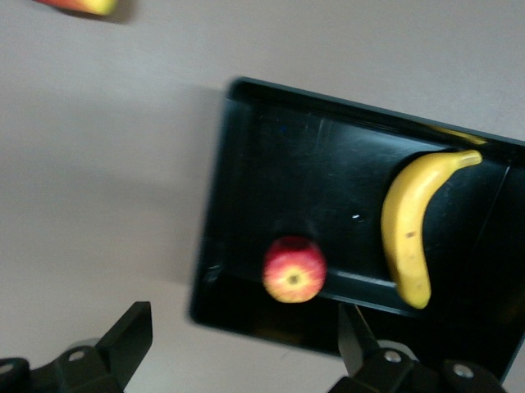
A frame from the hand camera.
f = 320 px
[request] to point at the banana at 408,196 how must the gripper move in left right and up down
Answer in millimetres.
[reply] right by 160 millimeters and up by 51 millimeters
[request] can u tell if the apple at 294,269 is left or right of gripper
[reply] right
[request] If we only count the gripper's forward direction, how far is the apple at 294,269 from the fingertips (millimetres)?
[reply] ~170 millimeters
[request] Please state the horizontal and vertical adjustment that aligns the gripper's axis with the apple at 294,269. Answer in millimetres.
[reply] right by 41 millimeters and down by 27 millimeters
